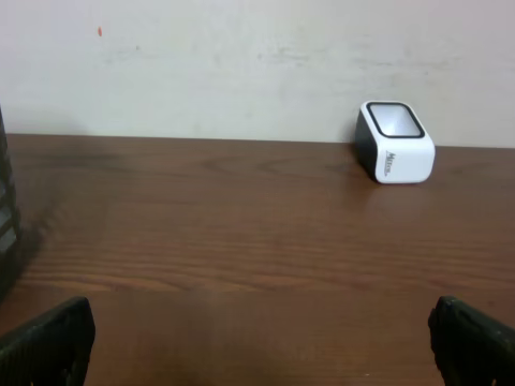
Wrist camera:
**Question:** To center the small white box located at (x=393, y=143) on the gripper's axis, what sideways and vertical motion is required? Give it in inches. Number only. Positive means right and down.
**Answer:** [7, 3]

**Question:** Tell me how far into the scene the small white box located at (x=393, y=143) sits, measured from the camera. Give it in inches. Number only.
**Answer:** 18

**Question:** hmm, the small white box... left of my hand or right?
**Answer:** right

